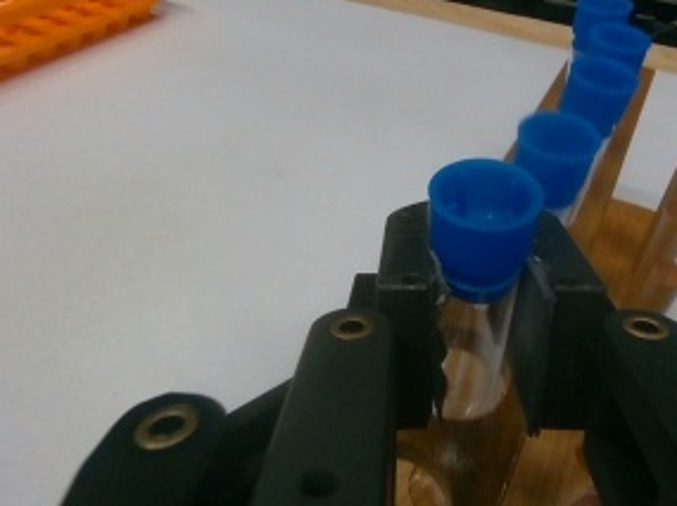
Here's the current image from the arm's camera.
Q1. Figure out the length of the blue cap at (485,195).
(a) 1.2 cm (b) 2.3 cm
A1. b

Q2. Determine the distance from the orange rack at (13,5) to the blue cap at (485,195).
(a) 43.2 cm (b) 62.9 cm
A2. a

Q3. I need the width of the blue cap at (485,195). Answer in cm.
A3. 1.6 cm.

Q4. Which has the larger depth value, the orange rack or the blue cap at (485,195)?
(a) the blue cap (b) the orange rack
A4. b

